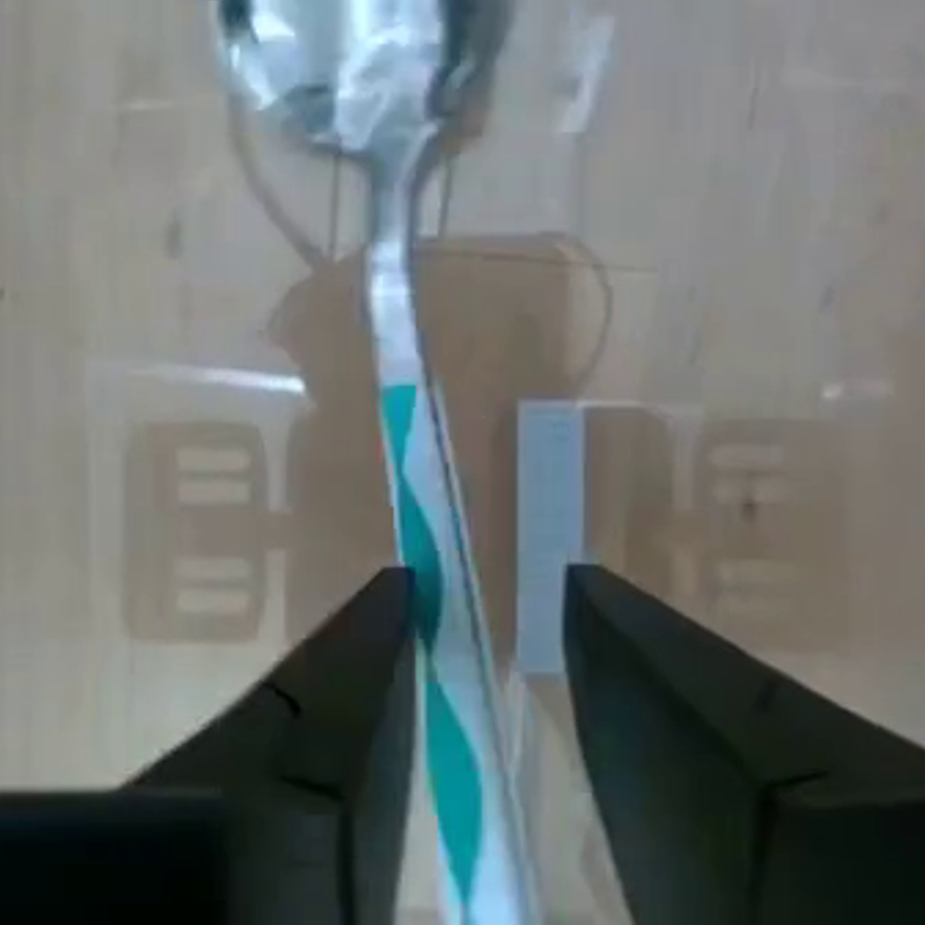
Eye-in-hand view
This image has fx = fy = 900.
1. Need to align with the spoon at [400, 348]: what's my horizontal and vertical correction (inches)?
0.4 to the left, 1.1 up
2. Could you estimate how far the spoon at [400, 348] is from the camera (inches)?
4.6
